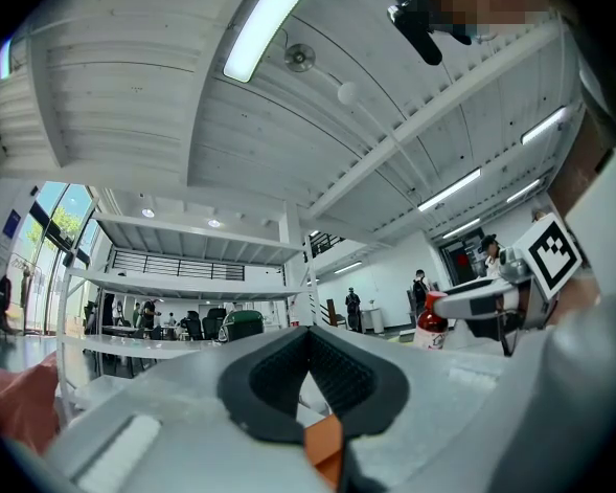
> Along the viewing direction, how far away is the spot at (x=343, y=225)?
Roughly 3.039 metres from the viewpoint.
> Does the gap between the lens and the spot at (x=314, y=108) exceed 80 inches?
nope
